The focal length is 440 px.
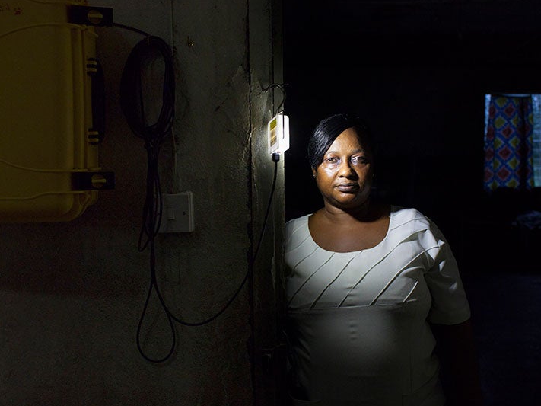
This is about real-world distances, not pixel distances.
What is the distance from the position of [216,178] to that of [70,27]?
58cm

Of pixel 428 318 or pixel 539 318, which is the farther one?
pixel 539 318

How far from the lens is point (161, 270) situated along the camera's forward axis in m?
1.43

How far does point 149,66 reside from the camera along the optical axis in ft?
4.51

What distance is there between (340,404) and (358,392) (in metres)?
0.07

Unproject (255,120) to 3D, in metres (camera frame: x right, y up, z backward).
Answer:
(-0.05, 0.27, -1.41)

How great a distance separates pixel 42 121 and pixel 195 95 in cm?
44

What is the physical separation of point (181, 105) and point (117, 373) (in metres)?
0.89

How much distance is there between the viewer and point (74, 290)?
57.4 inches

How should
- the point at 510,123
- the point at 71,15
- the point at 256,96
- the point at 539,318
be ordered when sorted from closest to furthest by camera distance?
1. the point at 71,15
2. the point at 256,96
3. the point at 539,318
4. the point at 510,123

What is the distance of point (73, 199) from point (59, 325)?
0.50 meters

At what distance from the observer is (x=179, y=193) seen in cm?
140

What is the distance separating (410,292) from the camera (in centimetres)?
149

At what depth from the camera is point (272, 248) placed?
1.46m

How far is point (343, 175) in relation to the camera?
1.57 meters

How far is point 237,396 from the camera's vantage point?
4.79 ft

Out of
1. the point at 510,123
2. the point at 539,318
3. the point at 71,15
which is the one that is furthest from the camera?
the point at 510,123

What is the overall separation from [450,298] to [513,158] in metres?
6.49

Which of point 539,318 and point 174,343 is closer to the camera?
point 174,343

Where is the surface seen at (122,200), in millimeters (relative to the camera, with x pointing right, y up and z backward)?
(-473, 8, -1422)

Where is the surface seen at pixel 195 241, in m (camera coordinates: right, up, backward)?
(-0.24, -0.12, -1.43)

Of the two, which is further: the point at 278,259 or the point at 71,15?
the point at 278,259

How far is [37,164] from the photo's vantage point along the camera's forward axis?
1.18 metres
